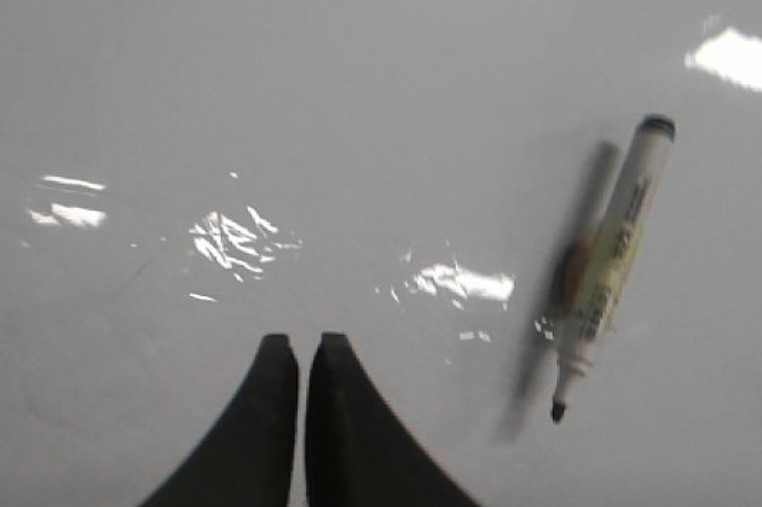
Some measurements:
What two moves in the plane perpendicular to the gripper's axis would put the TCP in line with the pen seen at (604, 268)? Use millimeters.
118 mm to the right, then 55 mm down
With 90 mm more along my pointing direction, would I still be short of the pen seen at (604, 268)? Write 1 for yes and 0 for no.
1
